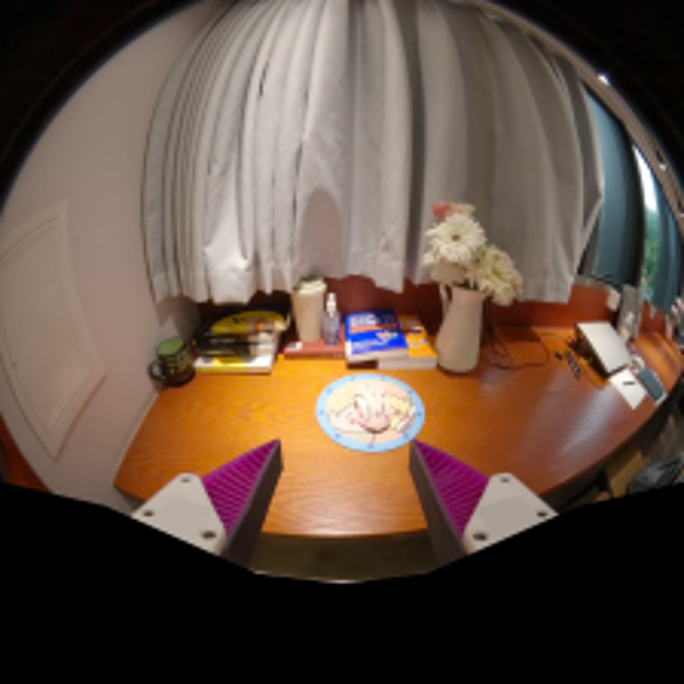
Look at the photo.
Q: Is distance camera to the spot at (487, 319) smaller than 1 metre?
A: Yes.
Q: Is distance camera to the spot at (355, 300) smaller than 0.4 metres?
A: No.
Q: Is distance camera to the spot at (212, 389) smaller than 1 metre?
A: Yes.
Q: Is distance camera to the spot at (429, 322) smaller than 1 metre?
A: Yes.
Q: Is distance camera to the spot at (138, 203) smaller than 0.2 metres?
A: No.
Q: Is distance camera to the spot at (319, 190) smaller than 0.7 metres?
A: Yes.
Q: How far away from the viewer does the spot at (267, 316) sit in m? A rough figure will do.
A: 0.68 metres.
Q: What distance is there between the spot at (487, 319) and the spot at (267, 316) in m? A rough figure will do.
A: 0.70 metres.
